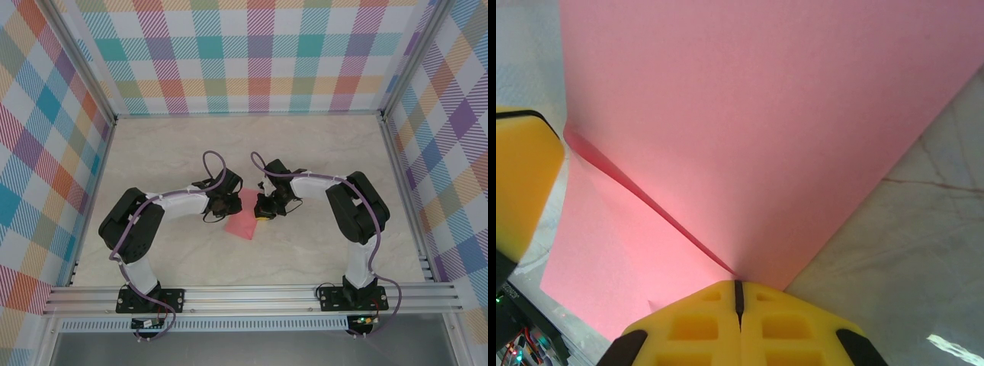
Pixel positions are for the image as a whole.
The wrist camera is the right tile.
<question>left/right distance from the fingertips to the paper seen at column 747, row 114
Answer in mm. Tell me briefly.</question>
<answer>Maybe 1 millimeter right.</answer>
<question>To aim the TCP right at the paper seen at column 747, row 114, is that up or down in the image? Answer in a sentence.</question>
<answer>It has to go up to point at the paper seen at column 747, row 114.</answer>
